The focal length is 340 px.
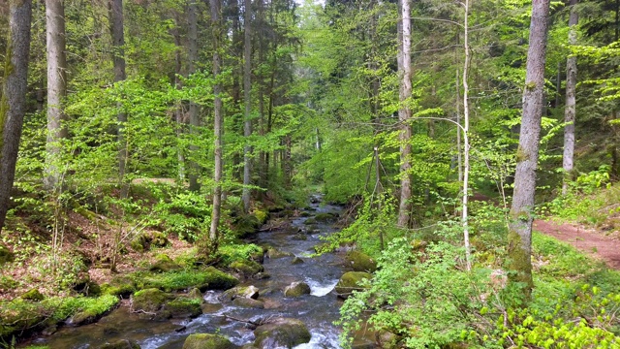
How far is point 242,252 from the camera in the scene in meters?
12.7

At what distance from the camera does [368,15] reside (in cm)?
1229

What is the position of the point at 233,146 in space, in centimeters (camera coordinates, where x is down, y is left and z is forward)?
(-116, 318, 1441)

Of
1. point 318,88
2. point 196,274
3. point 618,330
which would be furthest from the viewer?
point 318,88

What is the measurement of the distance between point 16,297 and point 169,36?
46.6 feet

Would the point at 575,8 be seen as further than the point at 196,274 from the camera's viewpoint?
Yes

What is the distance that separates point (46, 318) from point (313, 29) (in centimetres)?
2020

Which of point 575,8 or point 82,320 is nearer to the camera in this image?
point 82,320

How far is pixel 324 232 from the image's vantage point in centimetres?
1836

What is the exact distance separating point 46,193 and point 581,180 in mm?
10547

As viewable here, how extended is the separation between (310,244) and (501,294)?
1128 cm

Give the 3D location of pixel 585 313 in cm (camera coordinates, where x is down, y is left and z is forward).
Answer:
(197, -390, 487)

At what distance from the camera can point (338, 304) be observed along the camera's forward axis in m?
9.42

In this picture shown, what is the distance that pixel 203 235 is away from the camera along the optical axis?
11859mm

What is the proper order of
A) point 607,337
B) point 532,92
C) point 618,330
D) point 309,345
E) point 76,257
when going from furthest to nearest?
point 76,257 → point 309,345 → point 532,92 → point 618,330 → point 607,337

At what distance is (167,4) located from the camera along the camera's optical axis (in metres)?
16.3

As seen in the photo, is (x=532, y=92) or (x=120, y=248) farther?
(x=120, y=248)

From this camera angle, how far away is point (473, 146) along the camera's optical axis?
26.1 feet

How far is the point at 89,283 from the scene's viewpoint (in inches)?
335

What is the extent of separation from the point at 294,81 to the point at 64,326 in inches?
734

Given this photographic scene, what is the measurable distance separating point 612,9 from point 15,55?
2060 cm

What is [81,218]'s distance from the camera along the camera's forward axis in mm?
11117

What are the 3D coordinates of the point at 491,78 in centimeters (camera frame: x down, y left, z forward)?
(-337, -635, 1202)
